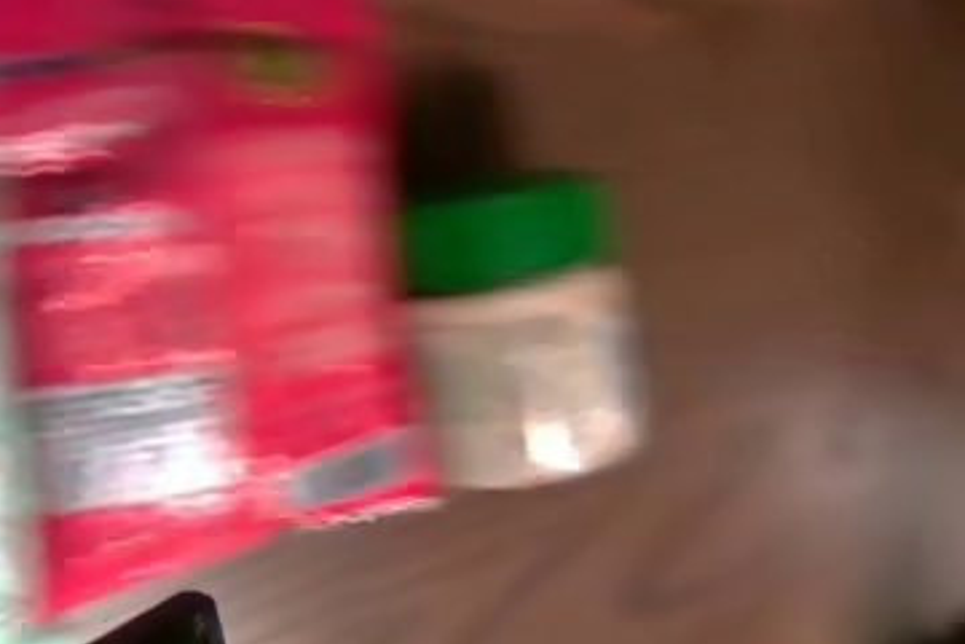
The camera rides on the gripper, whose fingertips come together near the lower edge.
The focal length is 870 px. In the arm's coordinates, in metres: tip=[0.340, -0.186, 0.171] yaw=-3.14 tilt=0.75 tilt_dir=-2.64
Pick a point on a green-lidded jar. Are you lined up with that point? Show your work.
Green-lidded jar: at (516, 283)
Going straight down, the gripper lands at: (192, 410)
Gap right in the image ≈ 0.075 m
Gap up in the image ≈ 0.030 m
Image right, in the arm's axes = (cos(yaw), sin(yaw)) = (cos(-3.14), sin(-3.14)) = (-1.000, -0.002)
Image up, in the arm's axes = (-sin(yaw), cos(yaw)) = (0.002, -1.000)
Move = gap right × image right + gap up × image up = 0.075 × (-1.000, -0.002) + 0.030 × (0.002, -1.000) = (-0.075, -0.030) m
Target = tip + move = (0.340, -0.186) + (-0.075, -0.030) = (0.265, -0.216) m
Length of the move = √((-0.075)² + (-0.030)²) = 0.081 m
Lined up (within 0.02 m)? 0.081 ≥ 0.02, so no
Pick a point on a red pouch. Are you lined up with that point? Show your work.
Red pouch: at (140, 68)
Going straight down, the gripper lands at: (192, 410)
Gap right in the image ≈ -0.007 m
Gap up in the image ≈ 0.080 m
Image right, in the arm's axes = (cos(yaw), sin(yaw)) = (cos(-3.14), sin(-3.14)) = (-1.000, -0.002)
Image up, in the arm's axes = (-sin(yaw), cos(yaw)) = (0.002, -1.000)
Move = gap right × image right + gap up × image up = -0.007 × (-1.000, -0.002) + 0.080 × (0.002, -1.000) = (0.007, -0.080) m
Target = tip + move = (0.340, -0.186) + (0.007, -0.080) = (0.347, -0.266) m
Length of the move = √(0.007² + (-0.080)²) = 0.080 m
Lined up (within 0.02 m)? 0.080 ≥ 0.02, so no
